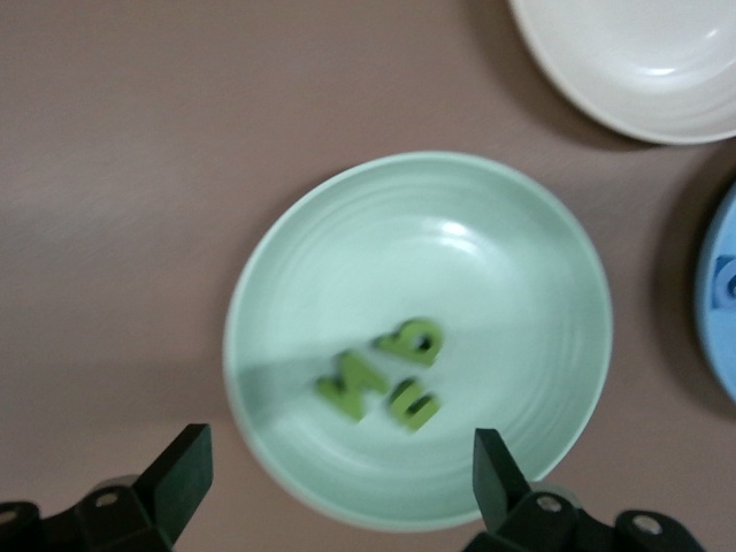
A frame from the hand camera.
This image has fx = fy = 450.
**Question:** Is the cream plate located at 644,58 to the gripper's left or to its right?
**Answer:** right

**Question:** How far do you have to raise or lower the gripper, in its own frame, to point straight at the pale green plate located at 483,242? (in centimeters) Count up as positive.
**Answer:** 7.6

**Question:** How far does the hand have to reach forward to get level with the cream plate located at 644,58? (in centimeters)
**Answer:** 8.9

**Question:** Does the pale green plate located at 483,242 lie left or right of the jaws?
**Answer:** right

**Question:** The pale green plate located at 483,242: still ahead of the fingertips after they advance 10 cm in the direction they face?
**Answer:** no

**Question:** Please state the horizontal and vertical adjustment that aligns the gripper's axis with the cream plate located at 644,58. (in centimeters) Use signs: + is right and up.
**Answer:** [15.7, 17.5]

